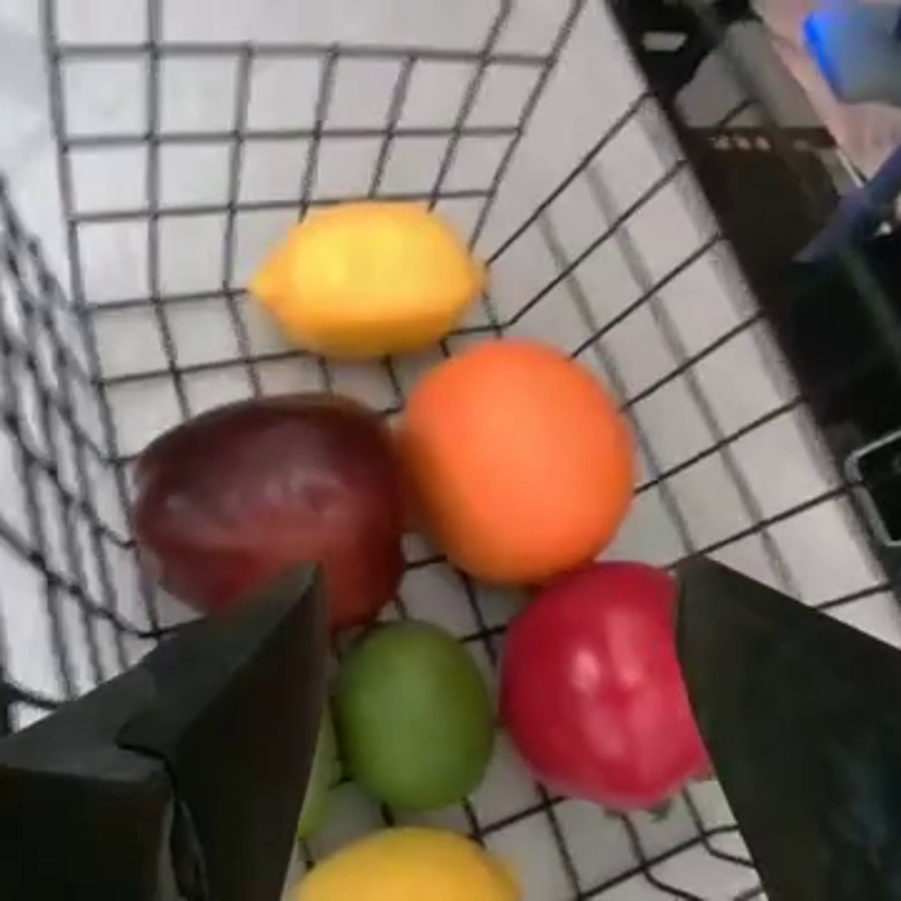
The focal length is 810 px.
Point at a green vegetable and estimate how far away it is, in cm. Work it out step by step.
Position in the image: (414, 717)
Endpoints: (400, 623), (428, 809)
Size in pixels = √((428 − 400)² + (809 − 623)²) = 188 px
True size ≈ 5.0 cm
Depth = focal length × true size ÷ size in pixels = 810 × 5.0 ÷ 188 = 21.5 cm
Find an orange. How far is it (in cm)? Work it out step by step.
Position in the image: (514, 434)
Endpoints: (482, 347), (558, 572)
Size in pixels = √((558 − 482)² + (572 − 347)²) = 237 px
True size ≈ 7.0 cm
Depth = focal length × true size ÷ size in pixels = 810 × 7.0 ÷ 237 = 23.9 cm
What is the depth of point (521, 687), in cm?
22.2
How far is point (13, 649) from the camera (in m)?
0.229
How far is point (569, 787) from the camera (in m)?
0.218
